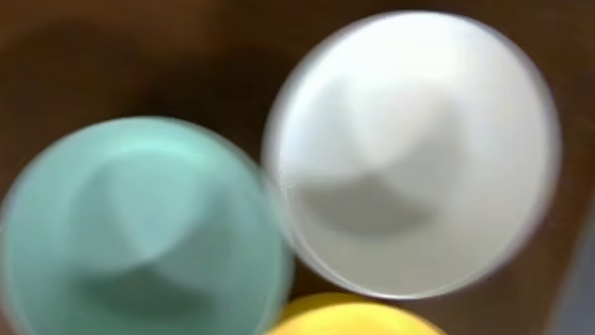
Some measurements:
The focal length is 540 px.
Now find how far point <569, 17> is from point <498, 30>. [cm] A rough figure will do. 4 cm
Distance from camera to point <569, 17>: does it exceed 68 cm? no
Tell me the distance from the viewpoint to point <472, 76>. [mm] 260 mm
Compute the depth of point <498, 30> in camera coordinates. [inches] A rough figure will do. 11 in
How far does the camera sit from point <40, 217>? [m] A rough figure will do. 0.23 m
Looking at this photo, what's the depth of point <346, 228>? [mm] 278 mm
